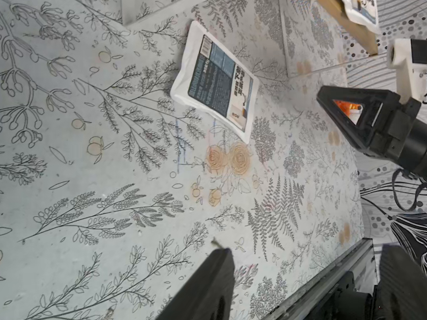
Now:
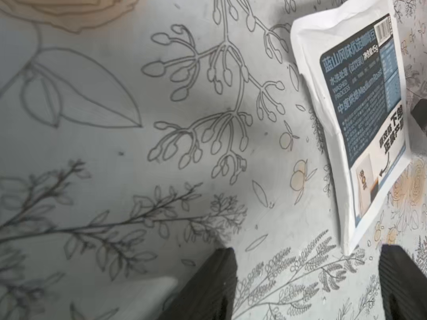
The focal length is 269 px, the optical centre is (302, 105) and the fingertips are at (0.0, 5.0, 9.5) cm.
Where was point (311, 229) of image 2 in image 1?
[114, 181]
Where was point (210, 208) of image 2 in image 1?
[12, 160]
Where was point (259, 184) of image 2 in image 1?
[56, 149]
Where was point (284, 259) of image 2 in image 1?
[89, 198]
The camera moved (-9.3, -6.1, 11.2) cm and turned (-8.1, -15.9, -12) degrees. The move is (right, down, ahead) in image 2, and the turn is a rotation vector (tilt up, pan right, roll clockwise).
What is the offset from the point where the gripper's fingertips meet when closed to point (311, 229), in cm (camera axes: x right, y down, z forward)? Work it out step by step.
Match in image 1: (114, 181)
Lens distortion: small
Corrected for the turn = (114, 181) rotated by (8.1, 15.9, 12) degrees = (205, 107)
Parallax in y = 107 - 229 = -122 px
Pixels from centre = 107 - 105 = 2 px
Depth = (focal length * move down - pixels from centre * move ahead) / parallax = (269 * (-6.1) - 2 * 11.2) / (-122) = (-1640.9 - 22.4) / (-122) = -1663.3 / (-122) = 13.6 cm
Right of the camera ≈ 0.4 cm
Down from the camera ≈ 5.9 cm
Offset = (right, down, depth) - fingertips = (0.4, 5.9, 13.6) - (0.0, 5.0, 9.5) = (0.4, 0.9, 4.1) cm
Between the fingers? no
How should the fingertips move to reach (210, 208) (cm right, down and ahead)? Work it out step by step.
Match in image 1: (12, 160)
Lens distortion: small
Corrected for the turn = (12, 160) rotated by (8.1, 15.9, 12) degrees = (139, 72)
Parallax in y = 72 - 208 = -136 px
Pixels from centre = 72 - 105 = -33 px
Depth = (focal length * move down - pixels from centre * move ahead) / parallax = (269 * (-6.1) - (-33) * 11.2) / (-136) = (-1640.9 - (-369.6)) / (-136) = -1271.3 / (-136) = 9.3 cm
Right of the camera ≈ -3.2 cm
Down from the camera ≈ 3.4 cm
Offset = (right, down, depth) - fingertips = (-3.2, 3.4, 9.3) - (0.0, 5.0, 9.5) = (-3.2, -1.6, -0.2) cm
Between the fingers? maybe
